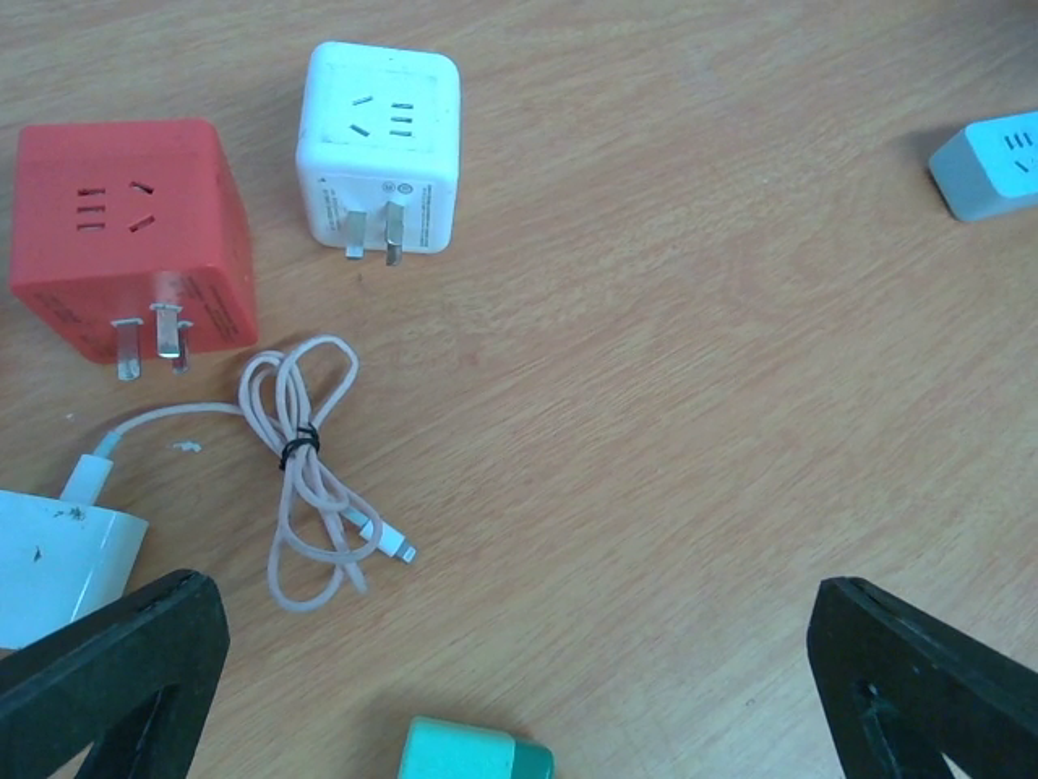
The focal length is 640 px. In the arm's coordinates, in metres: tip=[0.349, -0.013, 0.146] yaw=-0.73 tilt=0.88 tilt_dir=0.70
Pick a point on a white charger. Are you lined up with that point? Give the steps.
White charger: pixel (57, 560)
Spot straight below the gripper: (454, 638)
Error right in the image ≈ -0.119 m
Error up in the image ≈ 0.017 m
Image right, in the arm's axes = (cos(yaw), sin(yaw)) = (cos(-0.73), sin(-0.73)) = (0.745, -0.667)
Image up, in the arm's axes = (-sin(yaw), cos(yaw)) = (0.667, 0.745)
Move = error right × image right + error up × image up = -0.119 × (0.745, -0.667) + 0.017 × (0.667, 0.745) = (-0.077, 0.092) m
Goal = tip + move = (0.349, -0.013) + (-0.077, 0.092) = (0.272, 0.079) m
Distance to move = √((-0.077)² + 0.092²) = 0.120 m
Lined up (within 0.02 m)? 0.120 ≥ 0.02, so no
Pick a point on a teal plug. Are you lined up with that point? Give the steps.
Teal plug: pixel (474, 752)
Spot straight below the gripper: (454, 638)
Error right in the image ≈ 0.005 m
Error up in the image ≈ -0.032 m
Image right, in the arm's axes = (cos(yaw), sin(yaw)) = (cos(-0.73), sin(-0.73)) = (0.745, -0.667)
Image up, in the arm's axes = (-sin(yaw), cos(yaw)) = (0.667, 0.745)
Move = error right × image right + error up × image up = 0.005 × (0.745, -0.667) + (-0.032) × (0.667, 0.745) = (-0.018, -0.027) m
Goal = tip + move = (0.349, -0.013) + (-0.018, -0.027) = (0.331, -0.040) m
Distance to move = √((-0.018)² + (-0.027)²) = 0.032 m
Lined up (within 0.02 m)? 0.032 ≥ 0.02, so no
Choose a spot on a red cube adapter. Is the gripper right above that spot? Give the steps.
Red cube adapter: pixel (130, 228)
Spot straight below the gripper: (454, 638)
Error right in the image ≈ -0.109 m
Error up in the image ≈ 0.112 m
Image right, in the arm's axes = (cos(yaw), sin(yaw)) = (cos(-0.73), sin(-0.73)) = (0.745, -0.667)
Image up, in the arm's axes = (-sin(yaw), cos(yaw)) = (0.667, 0.745)
Move = error right × image right + error up × image up = -0.109 × (0.745, -0.667) + 0.112 × (0.667, 0.745) = (-0.007, 0.156) m
Goal = tip + move = (0.349, -0.013) + (-0.007, 0.156) = (0.342, 0.143) m
Distance to move = √((-0.007)² + 0.156²) = 0.156 m
Lined up (within 0.02 m)? 0.156 ≥ 0.02, so no
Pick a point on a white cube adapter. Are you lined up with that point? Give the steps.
White cube adapter: pixel (378, 146)
Spot straight below the gripper: (454, 638)
Error right in the image ≈ -0.039 m
Error up in the image ≈ 0.156 m
Image right, in the arm's axes = (cos(yaw), sin(yaw)) = (cos(-0.73), sin(-0.73)) = (0.745, -0.667)
Image up, in the arm's axes = (-sin(yaw), cos(yaw)) = (0.667, 0.745)
Move = error right × image right + error up × image up = -0.039 × (0.745, -0.667) + 0.156 × (0.667, 0.745) = (0.075, 0.142) m
Goal = tip + move = (0.349, -0.013) + (0.075, 0.142) = (0.424, 0.129) m
Distance to move = √(0.075² + 0.142²) = 0.161 m
Lined up (within 0.02 m)? 0.161 ≥ 0.02, so no
